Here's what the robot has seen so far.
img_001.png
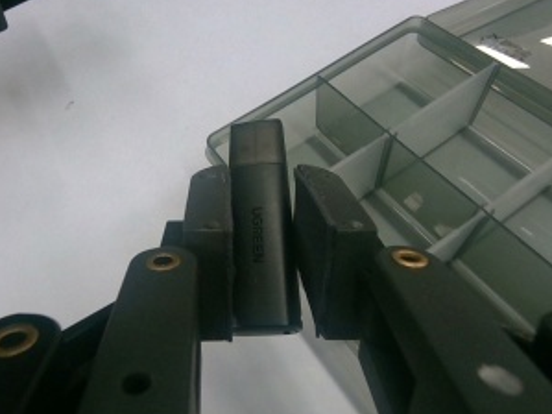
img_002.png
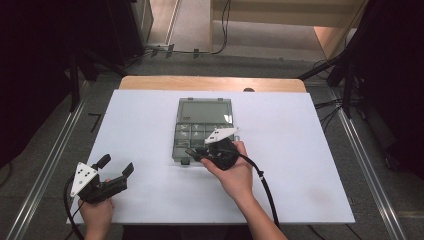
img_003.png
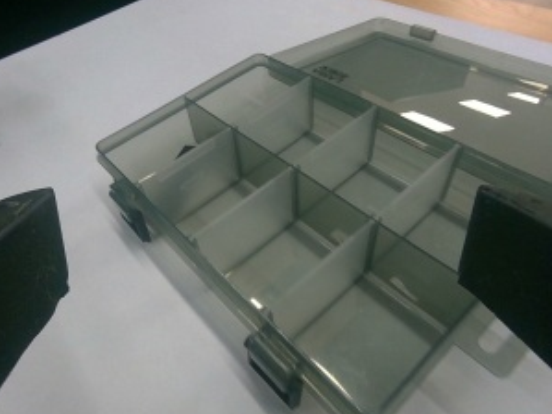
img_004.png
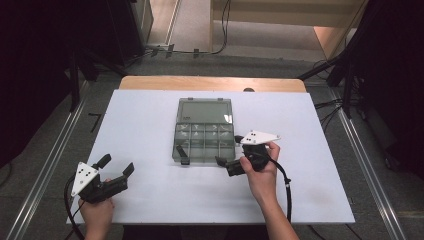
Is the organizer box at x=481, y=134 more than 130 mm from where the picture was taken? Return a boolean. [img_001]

true

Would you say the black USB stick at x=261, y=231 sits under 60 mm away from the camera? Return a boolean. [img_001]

false

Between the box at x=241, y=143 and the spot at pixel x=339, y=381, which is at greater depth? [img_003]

The box at x=241, y=143, I'd say.

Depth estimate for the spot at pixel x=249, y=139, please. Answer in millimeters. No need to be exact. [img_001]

Roughly 122 mm from the viewpoint.

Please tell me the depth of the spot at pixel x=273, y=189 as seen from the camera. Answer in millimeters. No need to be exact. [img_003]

Somewhere near 197 mm.

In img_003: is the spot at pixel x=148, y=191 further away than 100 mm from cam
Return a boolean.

true

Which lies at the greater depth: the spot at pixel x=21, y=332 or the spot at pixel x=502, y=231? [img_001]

The spot at pixel x=502, y=231 sits farther back.

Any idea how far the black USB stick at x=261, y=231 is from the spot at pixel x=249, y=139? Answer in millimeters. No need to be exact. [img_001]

~33 mm

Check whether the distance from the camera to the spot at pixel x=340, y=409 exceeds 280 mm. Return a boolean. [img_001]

false

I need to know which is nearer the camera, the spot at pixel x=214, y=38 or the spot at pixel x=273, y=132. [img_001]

The spot at pixel x=273, y=132.

